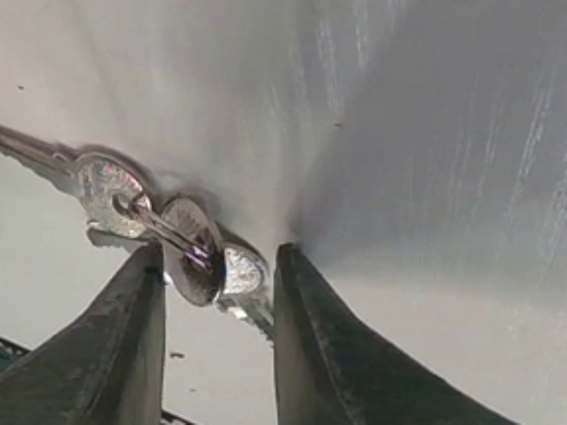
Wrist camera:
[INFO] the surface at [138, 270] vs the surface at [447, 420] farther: the surface at [138, 270]
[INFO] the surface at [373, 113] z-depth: 10.7cm
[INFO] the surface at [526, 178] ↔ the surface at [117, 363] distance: 5.4cm
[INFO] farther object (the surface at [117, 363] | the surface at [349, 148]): the surface at [349, 148]
